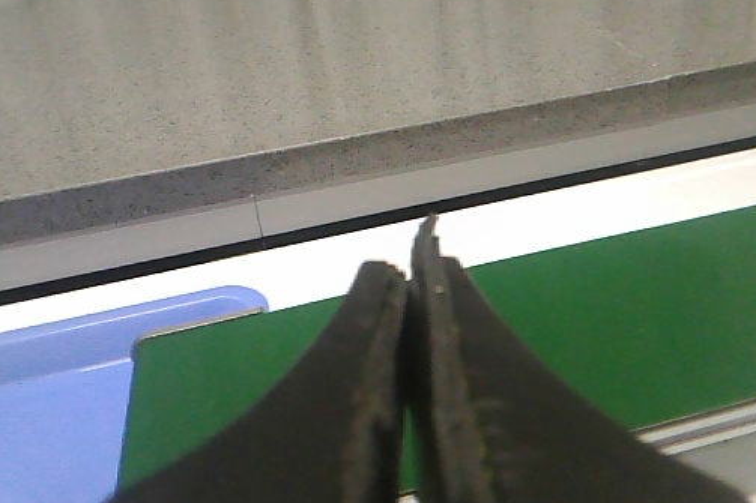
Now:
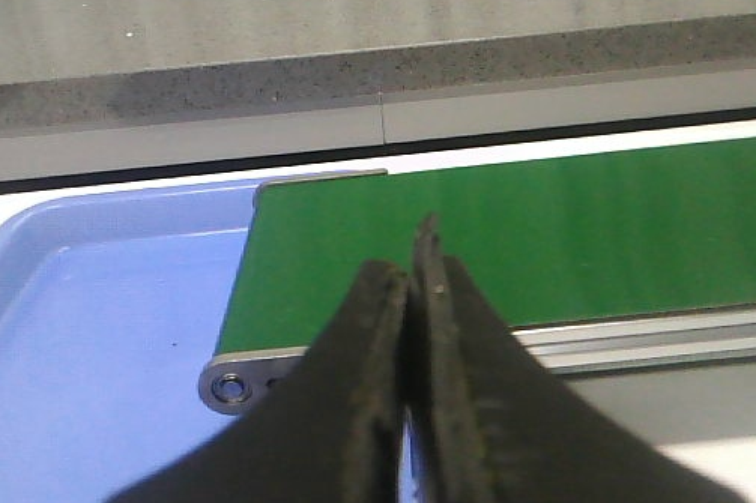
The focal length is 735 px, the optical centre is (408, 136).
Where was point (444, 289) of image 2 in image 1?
on the gripper
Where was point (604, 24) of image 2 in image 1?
[459, 113]
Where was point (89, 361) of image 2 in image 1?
out of view
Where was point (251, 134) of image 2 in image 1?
[125, 245]
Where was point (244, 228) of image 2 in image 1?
[125, 360]
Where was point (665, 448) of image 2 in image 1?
out of view
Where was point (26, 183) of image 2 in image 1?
out of view
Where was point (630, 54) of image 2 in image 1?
[485, 138]
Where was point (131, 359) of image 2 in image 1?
out of view
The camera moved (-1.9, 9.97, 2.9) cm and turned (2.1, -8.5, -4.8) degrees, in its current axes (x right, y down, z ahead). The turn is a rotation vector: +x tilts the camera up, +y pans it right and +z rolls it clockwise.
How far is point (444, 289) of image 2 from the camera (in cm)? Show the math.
Match in image 1: it moves with the camera, so can't triangulate
Depth ≈ 10.3 cm
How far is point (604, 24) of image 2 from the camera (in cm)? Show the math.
Match in image 1: (459, 113)
Lens distortion: small
Corrected for the turn = (459, 113) rotated by (-2.1, 8.5, 4.8) degrees = (571, 149)
Disparity in y = 149 − 24 = 125 px
Pixels from centre = 149 − 136 = 13 px
Depth = (focal length × move down − pixels from centre × move ahead) / disparity = (735 × 9.97 − 13 × 2.9) / 125 = (7327.95 − 37.7) / 125 = 7290.25 / 125 = 58.3 cm
